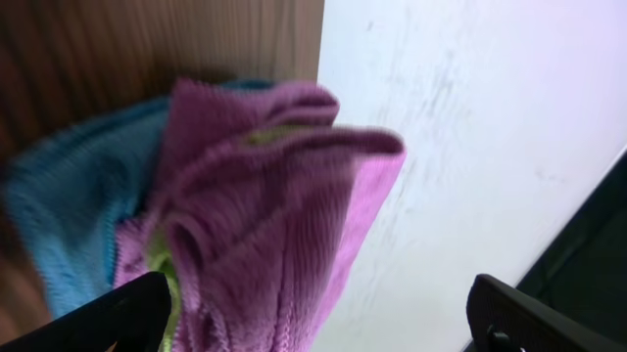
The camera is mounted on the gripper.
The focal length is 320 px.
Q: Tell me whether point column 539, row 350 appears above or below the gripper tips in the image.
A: Below
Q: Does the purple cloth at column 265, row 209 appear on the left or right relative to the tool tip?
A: Left
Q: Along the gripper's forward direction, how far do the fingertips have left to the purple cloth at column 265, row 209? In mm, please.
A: 38 millimeters
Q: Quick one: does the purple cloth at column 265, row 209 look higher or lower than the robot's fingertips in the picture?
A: Higher
